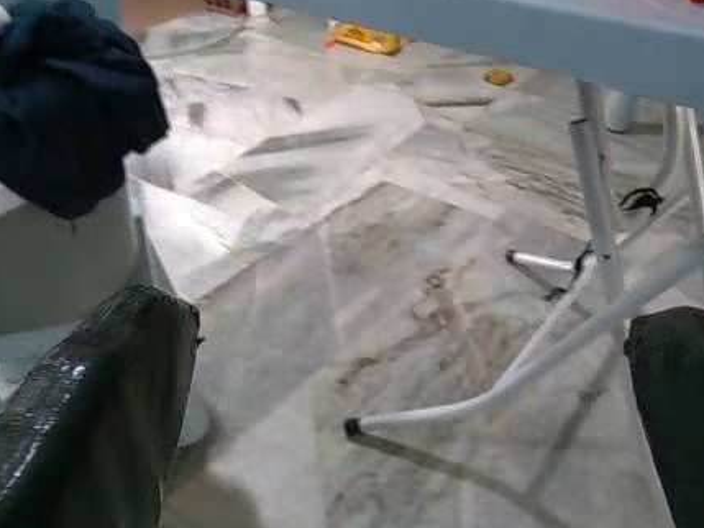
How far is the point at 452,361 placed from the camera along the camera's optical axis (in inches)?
46.45

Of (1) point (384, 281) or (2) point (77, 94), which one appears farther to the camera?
(1) point (384, 281)

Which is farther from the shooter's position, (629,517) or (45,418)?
(629,517)

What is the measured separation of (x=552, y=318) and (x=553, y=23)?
0.692 meters

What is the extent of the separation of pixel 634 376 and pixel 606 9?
384 mm

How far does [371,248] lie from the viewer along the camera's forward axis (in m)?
1.440

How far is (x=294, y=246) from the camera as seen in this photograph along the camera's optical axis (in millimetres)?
1447

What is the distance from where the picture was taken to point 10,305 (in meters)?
0.834

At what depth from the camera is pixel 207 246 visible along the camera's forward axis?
1446 mm

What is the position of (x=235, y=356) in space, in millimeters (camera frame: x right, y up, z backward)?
(-209, -167, -1192)

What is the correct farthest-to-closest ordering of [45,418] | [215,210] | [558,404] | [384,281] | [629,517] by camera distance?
[215,210] > [384,281] > [558,404] > [629,517] > [45,418]

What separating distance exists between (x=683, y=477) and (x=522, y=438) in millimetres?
1020

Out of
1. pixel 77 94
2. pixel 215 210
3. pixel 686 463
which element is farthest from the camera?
pixel 215 210

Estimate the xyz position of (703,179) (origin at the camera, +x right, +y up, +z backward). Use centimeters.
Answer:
(49.8, 11.9, -95.4)

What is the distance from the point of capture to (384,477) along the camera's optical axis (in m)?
0.992

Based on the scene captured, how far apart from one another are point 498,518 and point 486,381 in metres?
0.263

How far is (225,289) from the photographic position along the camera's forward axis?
133.4 centimetres

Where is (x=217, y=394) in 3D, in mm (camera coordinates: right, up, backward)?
(-228, -221, -1123)

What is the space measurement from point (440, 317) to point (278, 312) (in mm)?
310

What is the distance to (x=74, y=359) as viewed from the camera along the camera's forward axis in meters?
0.071

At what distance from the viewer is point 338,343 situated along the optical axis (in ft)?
3.995

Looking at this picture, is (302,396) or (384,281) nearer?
(302,396)

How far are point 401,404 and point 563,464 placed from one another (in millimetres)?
271
